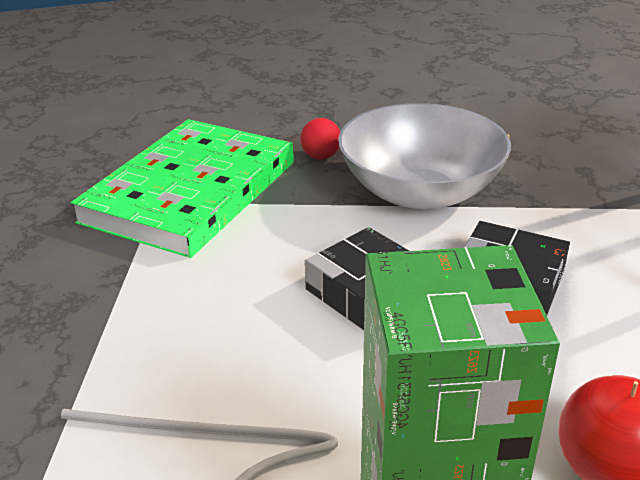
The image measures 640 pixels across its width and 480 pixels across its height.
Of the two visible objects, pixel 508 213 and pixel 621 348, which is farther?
pixel 508 213

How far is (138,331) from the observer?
24.08 inches

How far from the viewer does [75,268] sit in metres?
0.68

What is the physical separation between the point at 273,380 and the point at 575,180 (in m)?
0.40

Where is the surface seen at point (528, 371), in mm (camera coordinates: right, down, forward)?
(85, 53, 322)

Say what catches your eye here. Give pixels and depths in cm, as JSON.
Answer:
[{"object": "bowl", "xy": [424, 153], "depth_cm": 81.5}]

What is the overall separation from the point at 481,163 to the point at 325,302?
0.24 meters

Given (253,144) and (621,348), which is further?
(253,144)

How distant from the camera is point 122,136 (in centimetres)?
88.3

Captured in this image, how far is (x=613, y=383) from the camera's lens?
1.540 feet

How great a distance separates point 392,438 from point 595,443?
17.2 centimetres

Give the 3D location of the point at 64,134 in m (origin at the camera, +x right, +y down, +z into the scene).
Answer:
(-0.287, -0.118, 0.889)

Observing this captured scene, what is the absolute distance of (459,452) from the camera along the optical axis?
347 millimetres

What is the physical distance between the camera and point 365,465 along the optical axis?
0.42 metres

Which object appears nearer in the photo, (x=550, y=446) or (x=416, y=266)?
(x=416, y=266)

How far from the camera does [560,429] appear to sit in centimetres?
48.0

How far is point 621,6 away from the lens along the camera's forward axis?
3.998 ft

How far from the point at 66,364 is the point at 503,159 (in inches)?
16.18
